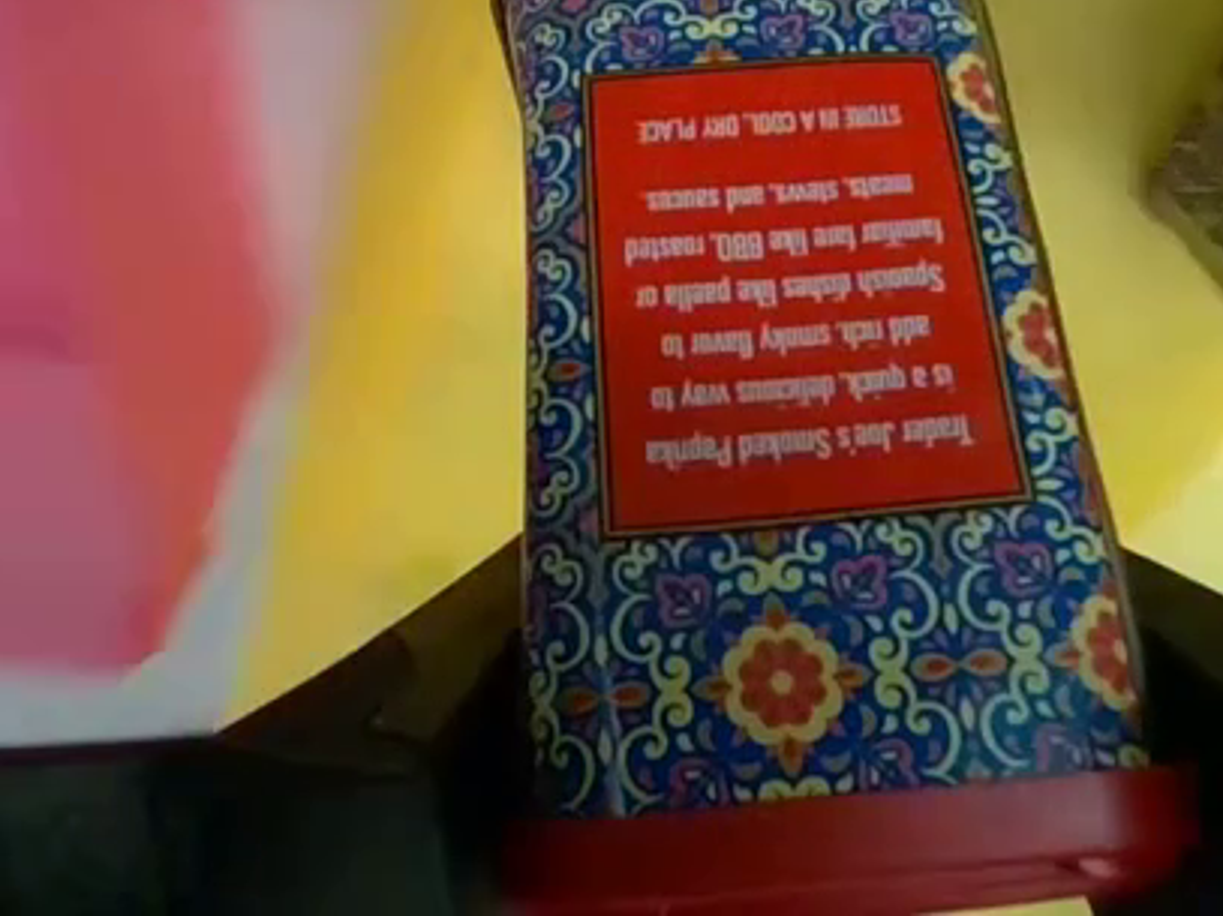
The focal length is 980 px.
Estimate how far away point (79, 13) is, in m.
0.17
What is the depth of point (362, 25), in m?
0.17
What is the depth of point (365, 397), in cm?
21.3
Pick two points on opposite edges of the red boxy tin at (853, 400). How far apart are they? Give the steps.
Actual size ≈ 4.3 cm
Endpoints: (531, 406), (1074, 397)
Size in the image = √((1074 − 531)² + (406 − 397)²) = 543 px
